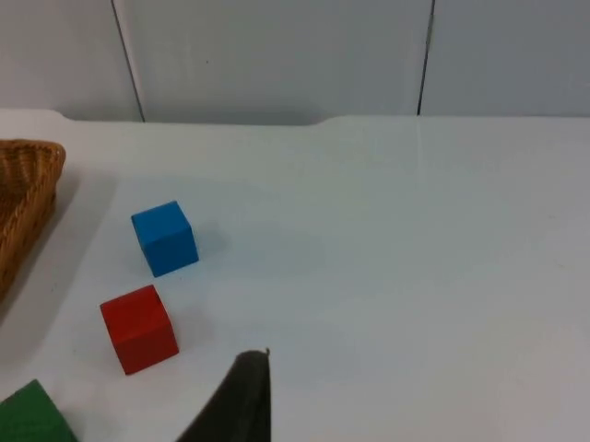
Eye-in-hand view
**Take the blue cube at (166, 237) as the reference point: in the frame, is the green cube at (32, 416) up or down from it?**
down

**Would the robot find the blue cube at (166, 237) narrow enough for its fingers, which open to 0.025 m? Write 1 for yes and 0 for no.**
0

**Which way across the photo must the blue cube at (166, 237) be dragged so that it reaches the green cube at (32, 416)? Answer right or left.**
left

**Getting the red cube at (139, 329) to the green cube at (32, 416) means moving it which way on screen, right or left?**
left

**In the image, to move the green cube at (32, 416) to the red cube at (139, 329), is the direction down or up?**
up

